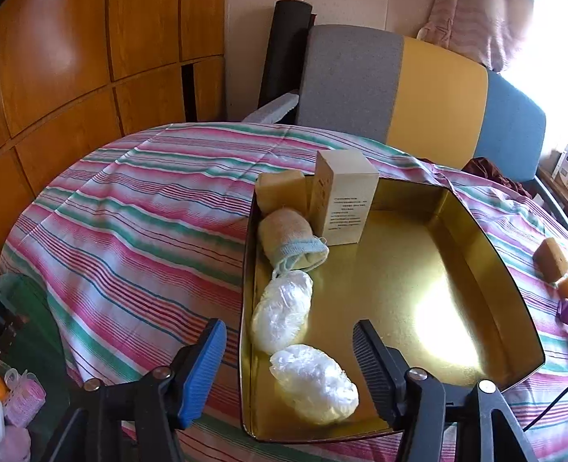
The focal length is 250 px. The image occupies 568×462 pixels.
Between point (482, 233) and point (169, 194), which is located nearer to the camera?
point (482, 233)

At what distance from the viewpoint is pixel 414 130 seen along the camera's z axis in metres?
0.850

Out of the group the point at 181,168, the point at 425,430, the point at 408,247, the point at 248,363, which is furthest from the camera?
the point at 181,168

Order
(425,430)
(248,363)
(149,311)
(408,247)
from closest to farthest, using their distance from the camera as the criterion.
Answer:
1. (425,430)
2. (248,363)
3. (149,311)
4. (408,247)

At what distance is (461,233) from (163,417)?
0.365 metres

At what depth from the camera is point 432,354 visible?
0.187m

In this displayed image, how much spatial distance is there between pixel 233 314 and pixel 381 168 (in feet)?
1.225

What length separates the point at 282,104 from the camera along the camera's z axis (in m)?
0.821

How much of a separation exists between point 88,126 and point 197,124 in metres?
0.379

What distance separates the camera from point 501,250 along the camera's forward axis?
0.981ft

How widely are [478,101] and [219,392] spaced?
117.4cm

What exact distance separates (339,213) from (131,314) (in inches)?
9.36

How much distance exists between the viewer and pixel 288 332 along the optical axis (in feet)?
0.595

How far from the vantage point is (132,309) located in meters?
0.215

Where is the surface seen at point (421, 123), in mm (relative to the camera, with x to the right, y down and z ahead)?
(534, -437, 826)

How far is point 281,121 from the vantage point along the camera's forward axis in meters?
1.017

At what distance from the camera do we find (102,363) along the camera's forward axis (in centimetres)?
16.6

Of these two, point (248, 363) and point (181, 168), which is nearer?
point (248, 363)

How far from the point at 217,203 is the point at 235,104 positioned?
3.969 ft

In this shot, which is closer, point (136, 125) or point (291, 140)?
point (291, 140)

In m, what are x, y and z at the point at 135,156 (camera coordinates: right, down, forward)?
(-0.331, -0.173, 0.478)

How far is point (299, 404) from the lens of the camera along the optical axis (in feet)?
0.443

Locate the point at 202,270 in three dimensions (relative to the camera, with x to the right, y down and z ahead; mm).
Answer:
(-88, 41, 259)
